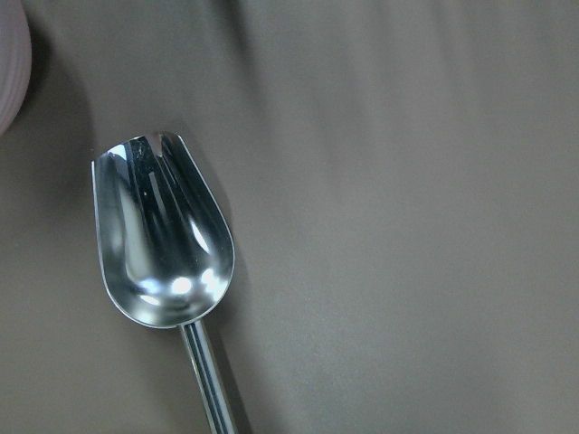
**Question:** Find the depth of the metal scoop near x=163, y=235. Roughly is fine. Use a full sentence.
**Answer:** The metal scoop near x=163, y=235 appears at a camera distance of 31 cm.

**Question:** Is the surface at x=389, y=174 less than 20 cm from the camera? Reply YES or NO.
**Answer:** NO.

**Question:** Is the surface at x=328, y=195 more than 62 cm from where the picture was taken? Reply YES or NO.
**Answer:** NO.

**Question:** Estimate the camera's range to the surface at x=358, y=70. Roughly is fine. Use a full sentence.
**Answer:** Along the camera's viewing axis, the surface at x=358, y=70 is 33 cm out.

**Question:** Tell me if the surface at x=483, y=196 is nearer to the camera than 40 cm. Reply YES or NO.
**Answer:** YES.

**Question:** Checking: how far is the surface at x=473, y=170 from my camera right now? Roughly is fine. Use a full sentence.
**Answer:** Along the camera's viewing axis, the surface at x=473, y=170 is 34 cm out.

